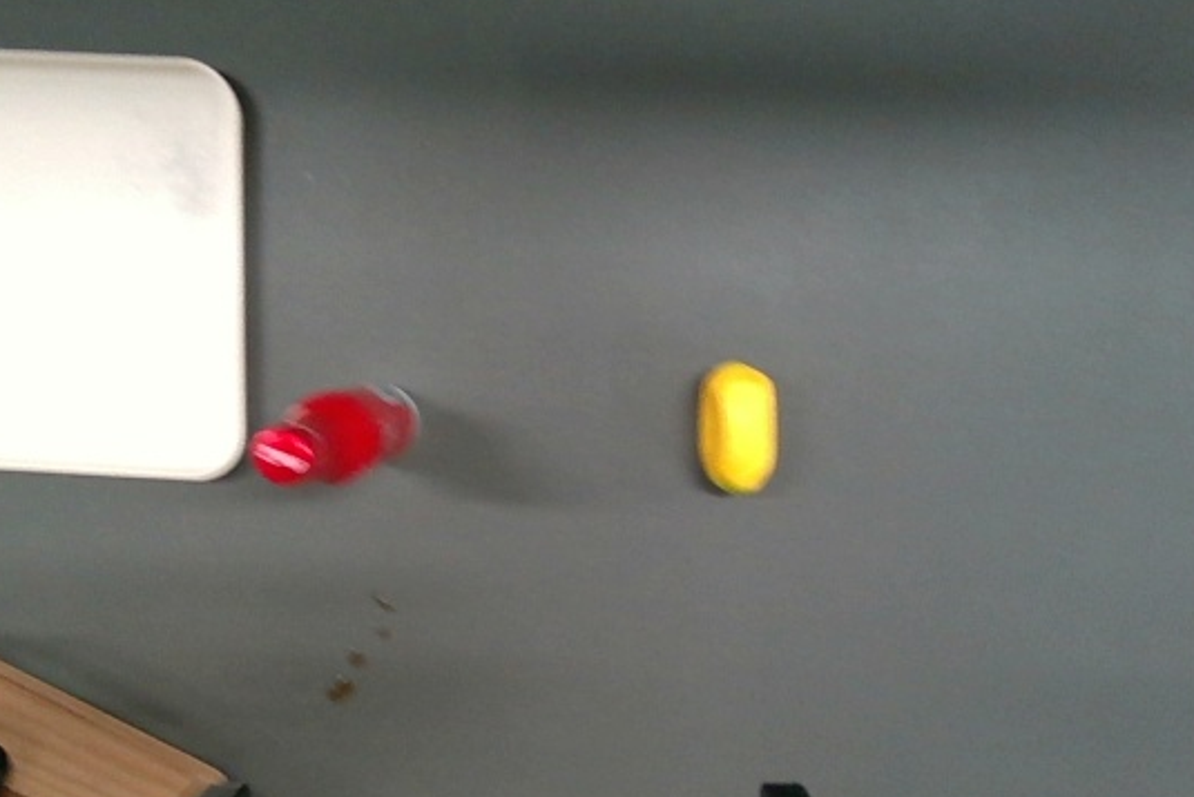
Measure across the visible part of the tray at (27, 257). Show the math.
Physical span ≈ 27.2 cm
Edges: (36, 52), (36, 472)
Span in the image = 472 - 52 = 420 px
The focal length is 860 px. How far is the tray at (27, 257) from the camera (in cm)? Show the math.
Depth = focal length * physical span / span in the image = 860 * 27.2 / 420 = 55.7 cm
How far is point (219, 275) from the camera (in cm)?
56.5
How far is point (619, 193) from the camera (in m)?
0.548
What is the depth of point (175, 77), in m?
0.544
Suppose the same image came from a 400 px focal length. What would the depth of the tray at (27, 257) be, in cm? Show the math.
Depth = focal length * physical span / span in the image = 400 * 27.2 / 420 = 25.9 cm
